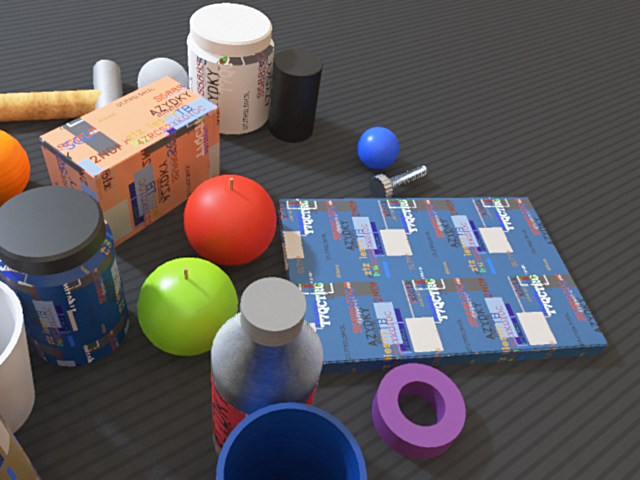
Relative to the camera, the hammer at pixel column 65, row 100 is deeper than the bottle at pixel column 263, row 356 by 26.5 cm.
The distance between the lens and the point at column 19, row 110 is 52.2 cm.
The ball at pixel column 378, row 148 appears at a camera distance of 52.9 cm.
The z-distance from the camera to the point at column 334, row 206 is 49.4 cm.
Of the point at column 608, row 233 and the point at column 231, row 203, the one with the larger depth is the point at column 608, row 233.
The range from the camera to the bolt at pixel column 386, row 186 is 51.2 cm.
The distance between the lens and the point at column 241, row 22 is 51.4 cm.
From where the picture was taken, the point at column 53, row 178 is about 43.8 cm away.
